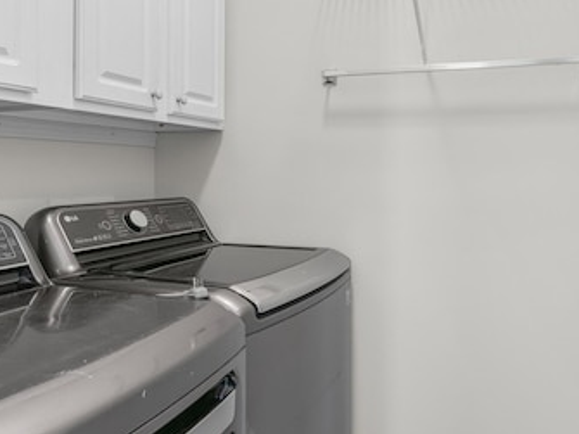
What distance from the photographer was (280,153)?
6.20 ft

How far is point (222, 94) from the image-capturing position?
75.5 inches

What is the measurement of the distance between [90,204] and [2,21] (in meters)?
0.60

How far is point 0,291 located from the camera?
1227mm

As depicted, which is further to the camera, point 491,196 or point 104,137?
point 104,137

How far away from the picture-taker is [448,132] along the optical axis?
5.35 feet

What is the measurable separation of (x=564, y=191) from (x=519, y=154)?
0.57 ft

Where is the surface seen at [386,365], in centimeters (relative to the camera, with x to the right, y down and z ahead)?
(35, 52, 176)

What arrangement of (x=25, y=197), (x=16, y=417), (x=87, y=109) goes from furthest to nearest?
1. (x=25, y=197)
2. (x=87, y=109)
3. (x=16, y=417)

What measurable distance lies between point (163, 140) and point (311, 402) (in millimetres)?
1238

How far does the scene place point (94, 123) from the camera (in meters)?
1.75

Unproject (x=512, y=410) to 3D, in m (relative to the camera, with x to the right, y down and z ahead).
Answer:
(0.72, 0.62, 1.60)

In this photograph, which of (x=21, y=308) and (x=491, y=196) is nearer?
(x=21, y=308)

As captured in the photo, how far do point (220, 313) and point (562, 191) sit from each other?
1122 mm

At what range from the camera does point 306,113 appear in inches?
72.4

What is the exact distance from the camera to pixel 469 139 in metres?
1.60

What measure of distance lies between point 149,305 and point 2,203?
2.55ft

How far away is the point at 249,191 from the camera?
1.96 meters

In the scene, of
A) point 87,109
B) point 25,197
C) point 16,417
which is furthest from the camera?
point 25,197

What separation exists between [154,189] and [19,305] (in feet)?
3.54

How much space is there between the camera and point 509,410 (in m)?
1.60

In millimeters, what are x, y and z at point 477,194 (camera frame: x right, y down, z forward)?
(624, -76, 1601)

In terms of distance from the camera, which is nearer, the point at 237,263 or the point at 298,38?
the point at 237,263
